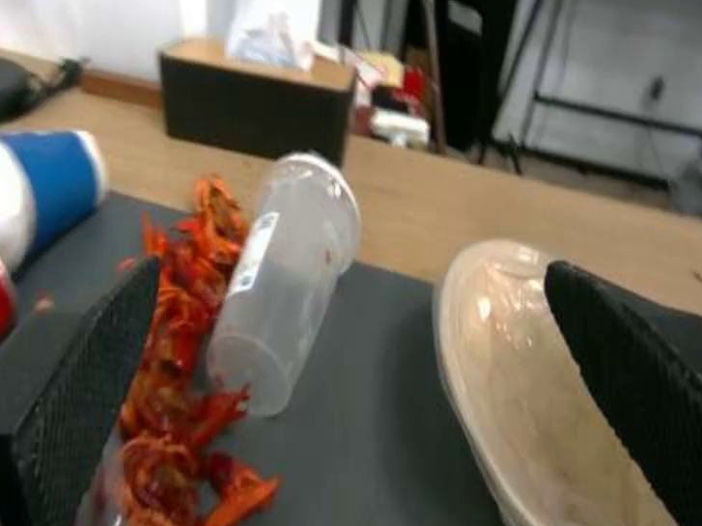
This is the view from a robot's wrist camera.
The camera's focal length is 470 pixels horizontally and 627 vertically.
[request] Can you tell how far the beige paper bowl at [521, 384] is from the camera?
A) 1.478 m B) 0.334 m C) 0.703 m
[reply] B)
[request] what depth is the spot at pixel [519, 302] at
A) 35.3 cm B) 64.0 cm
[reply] A)
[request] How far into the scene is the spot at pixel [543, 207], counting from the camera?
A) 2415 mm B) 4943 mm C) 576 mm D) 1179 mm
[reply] C)
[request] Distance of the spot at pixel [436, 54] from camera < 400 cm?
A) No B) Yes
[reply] B)
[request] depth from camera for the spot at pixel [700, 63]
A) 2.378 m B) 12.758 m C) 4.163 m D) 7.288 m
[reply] A)
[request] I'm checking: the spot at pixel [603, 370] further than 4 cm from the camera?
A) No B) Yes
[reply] B)
